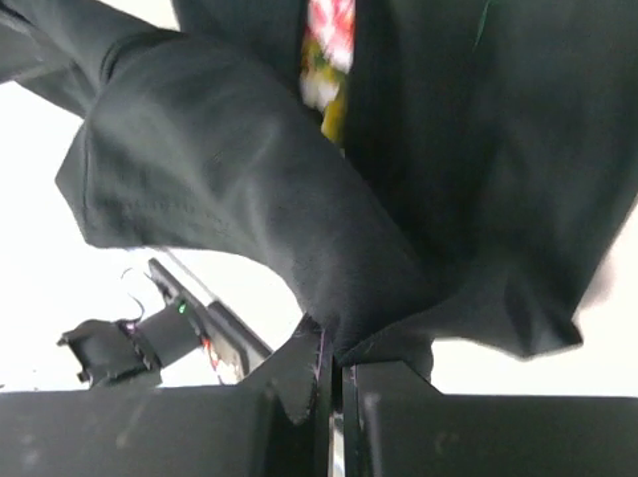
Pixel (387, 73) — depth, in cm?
The camera is 19.6cm from pixel (387, 73).
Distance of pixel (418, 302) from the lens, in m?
Close to 0.142m.
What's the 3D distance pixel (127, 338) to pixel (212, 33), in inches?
It comes to 15.3in.
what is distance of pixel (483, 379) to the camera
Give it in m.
Estimated at 0.255m.
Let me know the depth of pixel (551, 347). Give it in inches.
Estimated at 7.4in.
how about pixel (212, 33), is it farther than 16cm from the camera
yes
